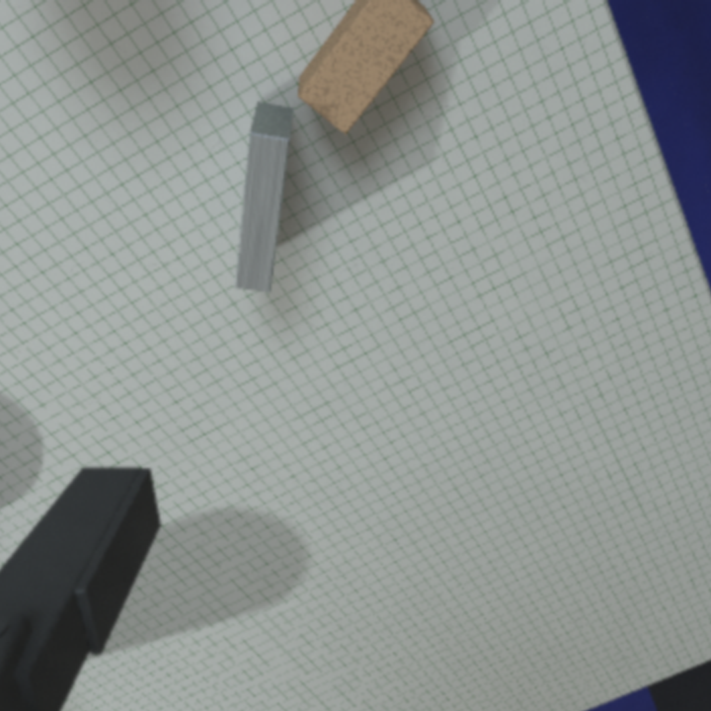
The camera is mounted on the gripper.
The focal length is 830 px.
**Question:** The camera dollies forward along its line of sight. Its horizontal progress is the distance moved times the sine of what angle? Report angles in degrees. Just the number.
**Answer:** 31

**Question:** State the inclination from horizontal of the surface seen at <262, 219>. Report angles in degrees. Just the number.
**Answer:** 0

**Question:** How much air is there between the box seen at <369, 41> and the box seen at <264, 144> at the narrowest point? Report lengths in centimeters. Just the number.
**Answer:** 1.3

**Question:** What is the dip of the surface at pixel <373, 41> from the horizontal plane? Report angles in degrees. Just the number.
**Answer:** 0

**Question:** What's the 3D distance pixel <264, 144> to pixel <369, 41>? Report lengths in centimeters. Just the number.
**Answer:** 5.6

